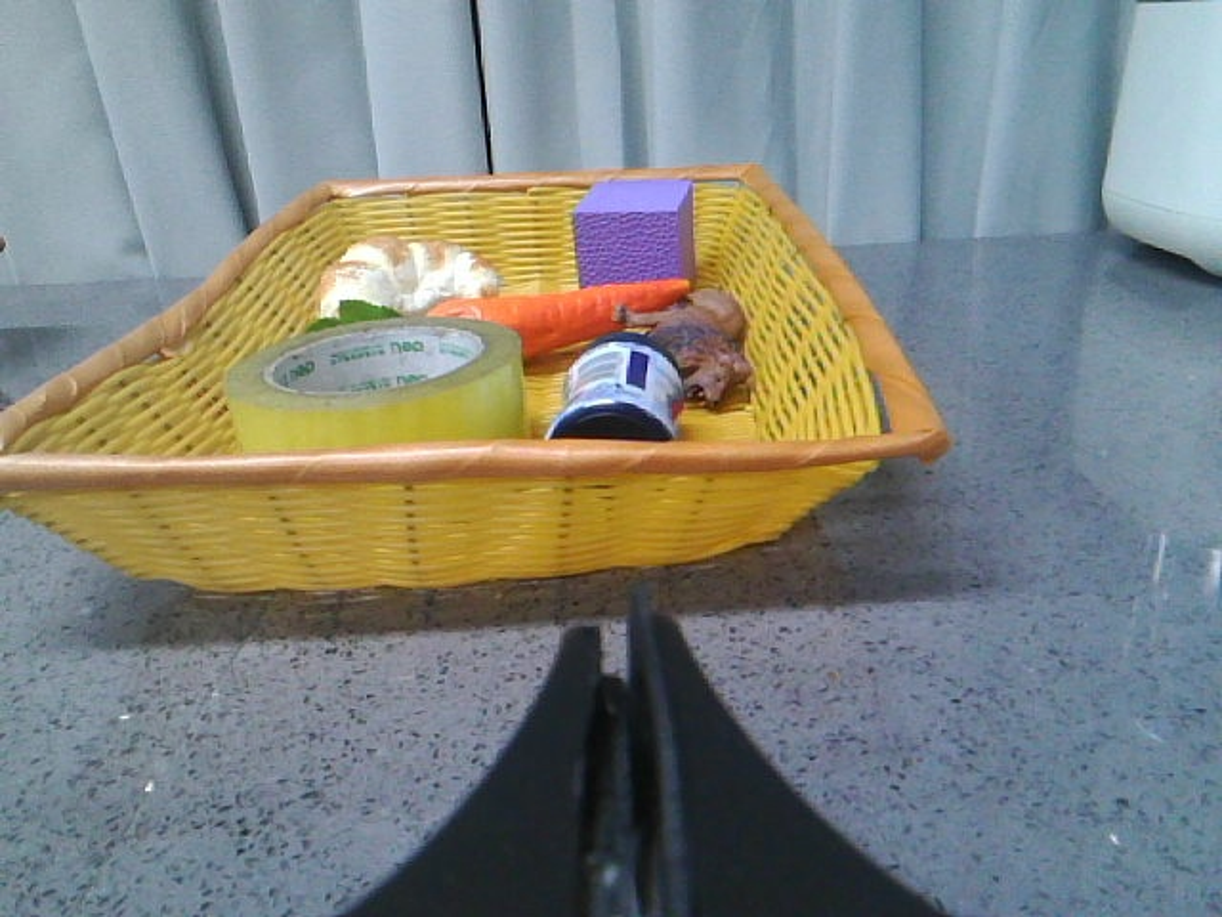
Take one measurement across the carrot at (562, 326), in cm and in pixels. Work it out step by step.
Physical size ≈ 2.8 cm
Opposite edges: (559, 292), (564, 348)
Apparent size = √((564 - 559)² + (348 - 292)²) = 56 px
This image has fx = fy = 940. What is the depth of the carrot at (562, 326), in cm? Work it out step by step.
Depth = focal length × physical size / apparent size = 940 × 2.8 / 56 = 47.0 cm
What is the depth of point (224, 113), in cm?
72.8
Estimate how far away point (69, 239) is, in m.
0.756
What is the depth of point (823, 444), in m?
0.259
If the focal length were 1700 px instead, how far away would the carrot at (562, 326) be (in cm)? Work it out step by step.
Depth = focal length × physical size / apparent size = 1700 × 2.8 / 56 = 85.0 cm
